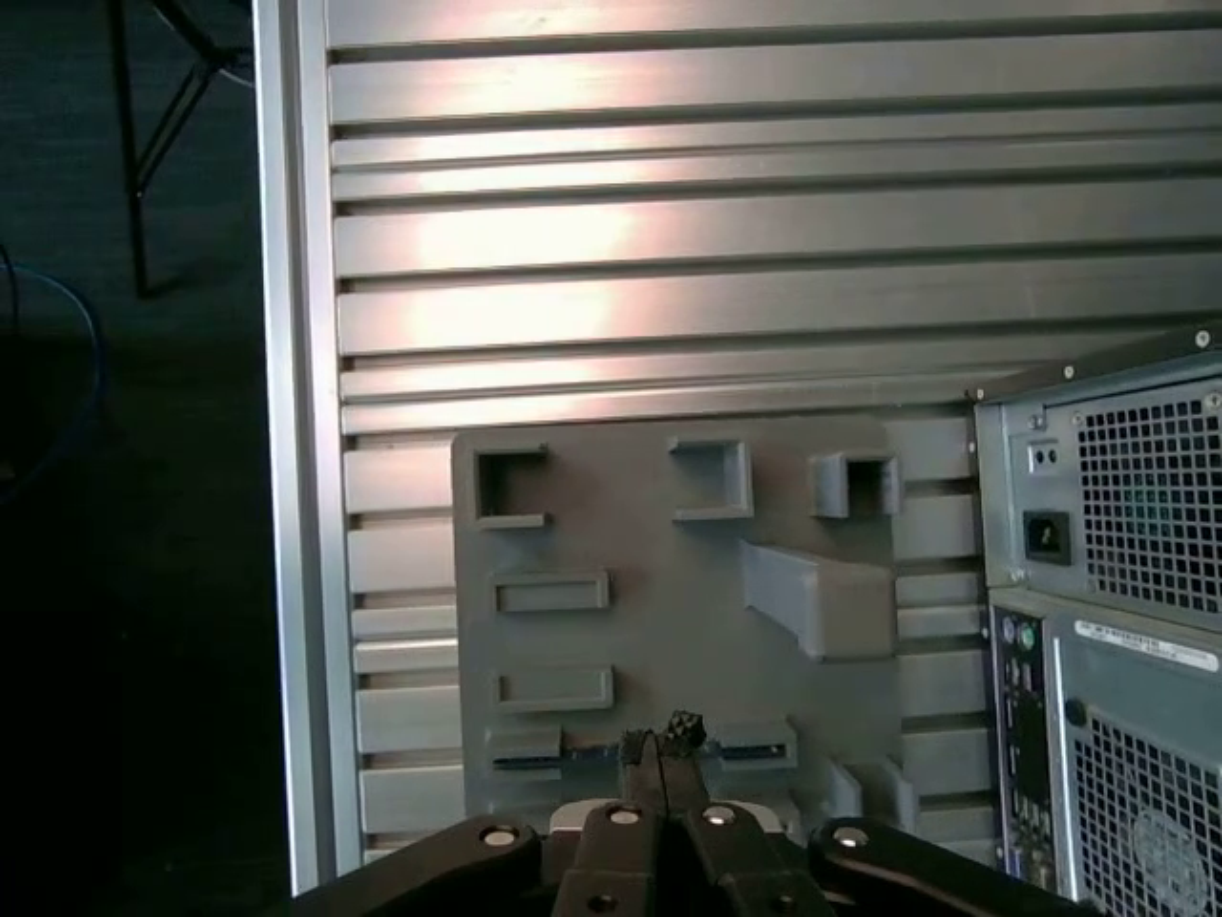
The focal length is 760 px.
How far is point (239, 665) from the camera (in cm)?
117.5
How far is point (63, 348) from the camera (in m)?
1.20
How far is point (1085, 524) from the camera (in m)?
0.32
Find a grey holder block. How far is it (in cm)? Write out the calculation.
Location: (833, 602)
Endpoints: (808, 656), (824, 558)
Apparent span = √((824 − 808)² + (656 − 558)²) = 99 px
True span ≈ 3.1 cm
Depth = focal length × true span ÷ apparent span = 760 × 3.1 ÷ 99 = 23.8 cm
